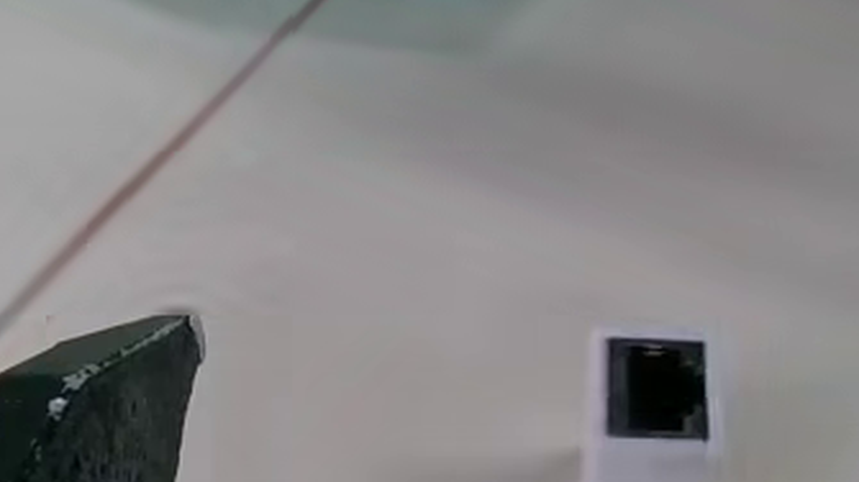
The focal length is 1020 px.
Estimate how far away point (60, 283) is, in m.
0.196
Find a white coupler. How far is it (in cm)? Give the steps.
Position in the image: (652, 439)
Edge pixels: (586, 444), (724, 451)
Apparent span = sqrt((724 - 586)^2 + (451 - 444)^2) = 138 px
True span: about 1.7 cm
Distance = focal length * true span / apparent span = 1020 * 1.7 / 138 = 12.6 cm
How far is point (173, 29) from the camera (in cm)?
24.0
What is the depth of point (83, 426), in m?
0.073
